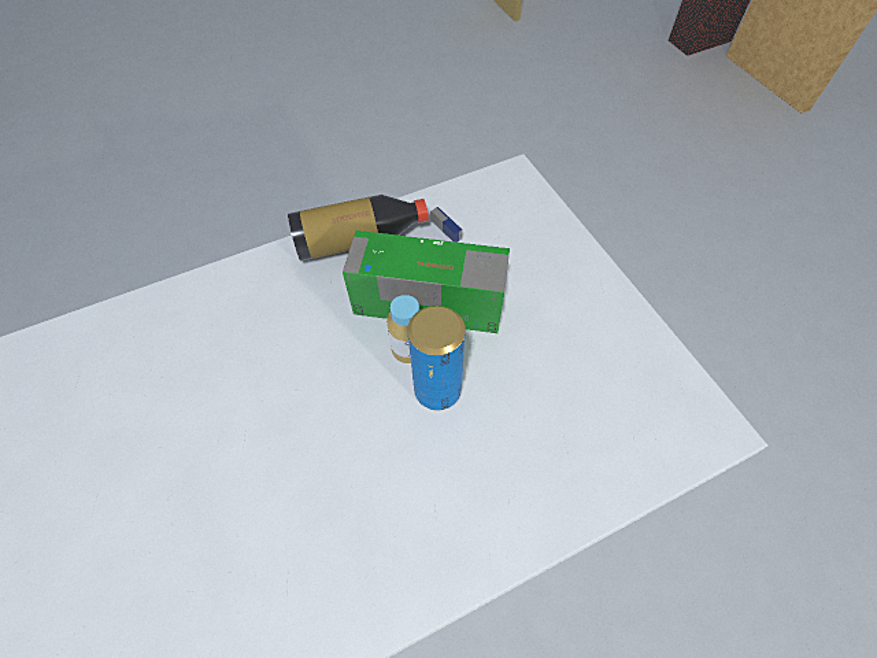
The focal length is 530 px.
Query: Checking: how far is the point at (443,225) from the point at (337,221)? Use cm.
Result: 14 centimeters
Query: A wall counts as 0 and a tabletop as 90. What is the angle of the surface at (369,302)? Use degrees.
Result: 0°
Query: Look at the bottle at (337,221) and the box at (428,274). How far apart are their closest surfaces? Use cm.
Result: 3 centimeters
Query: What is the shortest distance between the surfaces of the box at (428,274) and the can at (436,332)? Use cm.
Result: 6 centimeters
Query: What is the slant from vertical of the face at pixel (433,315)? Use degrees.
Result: 89°
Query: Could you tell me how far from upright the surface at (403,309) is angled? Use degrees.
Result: 90°
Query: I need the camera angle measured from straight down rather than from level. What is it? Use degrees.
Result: 32°
